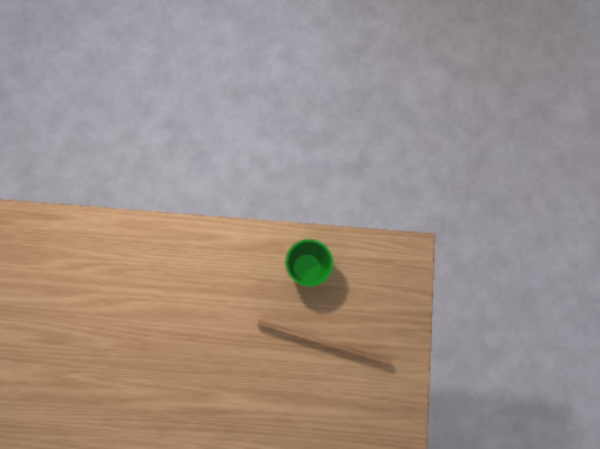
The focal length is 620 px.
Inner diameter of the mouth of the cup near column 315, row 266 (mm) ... 71
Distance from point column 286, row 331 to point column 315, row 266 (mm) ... 126
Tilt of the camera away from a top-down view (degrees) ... 13
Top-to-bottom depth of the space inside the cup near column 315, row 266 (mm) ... 56
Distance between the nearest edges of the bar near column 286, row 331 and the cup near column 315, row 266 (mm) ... 77
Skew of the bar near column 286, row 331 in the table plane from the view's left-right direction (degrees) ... 17
